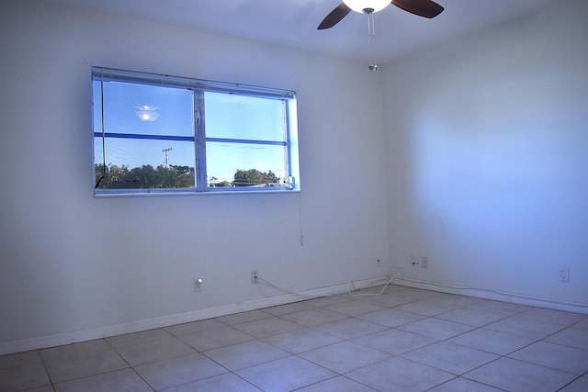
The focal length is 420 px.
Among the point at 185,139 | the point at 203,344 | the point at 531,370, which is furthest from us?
the point at 185,139

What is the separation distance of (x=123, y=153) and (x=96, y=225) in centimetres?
58

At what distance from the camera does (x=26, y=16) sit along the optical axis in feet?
9.47

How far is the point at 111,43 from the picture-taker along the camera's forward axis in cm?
318

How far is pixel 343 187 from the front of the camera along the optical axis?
172 inches

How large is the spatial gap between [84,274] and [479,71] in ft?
12.2

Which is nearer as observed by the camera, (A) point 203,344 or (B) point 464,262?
(A) point 203,344

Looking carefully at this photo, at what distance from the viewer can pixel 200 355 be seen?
263 centimetres

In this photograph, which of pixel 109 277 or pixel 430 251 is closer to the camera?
pixel 109 277

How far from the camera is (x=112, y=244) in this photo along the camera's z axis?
3.12m

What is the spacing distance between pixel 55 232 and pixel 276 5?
2298 mm

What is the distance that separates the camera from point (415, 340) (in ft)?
9.07

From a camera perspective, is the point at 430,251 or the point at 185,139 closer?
the point at 185,139

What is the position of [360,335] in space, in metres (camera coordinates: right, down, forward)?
(0.46, 0.97, 2.91)

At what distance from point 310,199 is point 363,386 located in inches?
88.3

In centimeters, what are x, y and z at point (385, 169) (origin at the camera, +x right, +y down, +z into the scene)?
(104, -30, 473)

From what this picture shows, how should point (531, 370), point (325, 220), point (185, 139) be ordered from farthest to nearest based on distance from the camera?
point (325, 220), point (185, 139), point (531, 370)

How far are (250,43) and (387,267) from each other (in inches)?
110

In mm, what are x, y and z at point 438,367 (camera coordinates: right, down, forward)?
(796, 945, 2295)

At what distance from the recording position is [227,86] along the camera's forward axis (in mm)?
3666

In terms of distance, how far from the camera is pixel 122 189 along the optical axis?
323 centimetres

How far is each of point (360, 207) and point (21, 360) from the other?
10.5 ft

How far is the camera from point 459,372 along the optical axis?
2223mm
